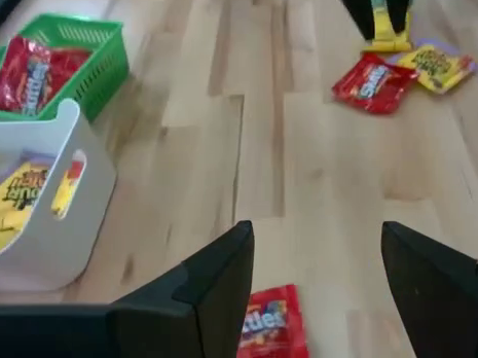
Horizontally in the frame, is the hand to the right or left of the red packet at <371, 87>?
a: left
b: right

a

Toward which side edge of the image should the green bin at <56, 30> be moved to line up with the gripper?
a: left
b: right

b

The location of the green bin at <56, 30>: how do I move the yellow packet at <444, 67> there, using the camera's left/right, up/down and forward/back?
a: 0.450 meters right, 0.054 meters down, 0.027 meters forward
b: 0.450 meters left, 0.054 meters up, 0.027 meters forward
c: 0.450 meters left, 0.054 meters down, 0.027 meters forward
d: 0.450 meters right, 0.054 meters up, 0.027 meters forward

b

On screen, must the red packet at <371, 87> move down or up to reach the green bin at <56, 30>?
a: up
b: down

a

